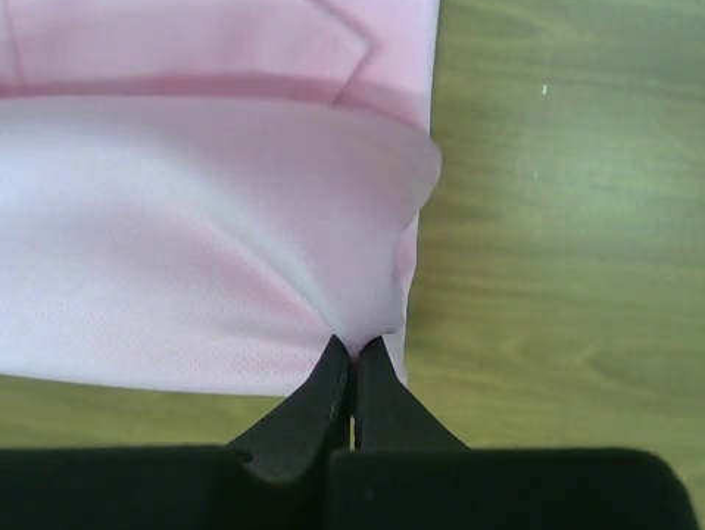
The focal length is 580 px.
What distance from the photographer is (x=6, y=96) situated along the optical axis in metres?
0.242

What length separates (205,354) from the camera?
15.1 centimetres

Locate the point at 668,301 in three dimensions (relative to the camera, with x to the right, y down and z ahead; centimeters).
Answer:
(13.9, 1.6, 24.8)

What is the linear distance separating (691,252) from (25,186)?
9.40 inches

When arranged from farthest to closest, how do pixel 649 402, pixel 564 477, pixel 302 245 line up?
pixel 649 402 > pixel 302 245 > pixel 564 477

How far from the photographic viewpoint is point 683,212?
0.743ft

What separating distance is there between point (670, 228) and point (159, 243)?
0.198 m

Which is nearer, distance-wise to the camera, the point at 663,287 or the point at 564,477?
the point at 564,477

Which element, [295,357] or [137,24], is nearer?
[295,357]

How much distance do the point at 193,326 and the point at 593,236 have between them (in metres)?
0.168

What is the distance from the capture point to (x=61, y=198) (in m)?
0.142

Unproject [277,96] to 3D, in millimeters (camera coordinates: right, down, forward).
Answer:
(-29, -65, 225)

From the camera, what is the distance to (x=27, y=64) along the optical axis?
0.233 m

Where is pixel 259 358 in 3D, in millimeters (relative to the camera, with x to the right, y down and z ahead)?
(-24, 24, 151)

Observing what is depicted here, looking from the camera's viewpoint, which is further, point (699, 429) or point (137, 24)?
point (699, 429)

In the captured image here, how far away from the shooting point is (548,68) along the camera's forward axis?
20.6cm

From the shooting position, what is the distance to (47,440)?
14.14 inches

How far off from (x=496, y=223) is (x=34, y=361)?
17.2cm

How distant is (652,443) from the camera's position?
292 millimetres

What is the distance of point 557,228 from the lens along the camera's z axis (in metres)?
0.238

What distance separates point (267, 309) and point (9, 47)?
6.71 inches

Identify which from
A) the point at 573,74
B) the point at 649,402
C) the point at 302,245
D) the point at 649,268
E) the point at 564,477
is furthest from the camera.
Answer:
the point at 649,402
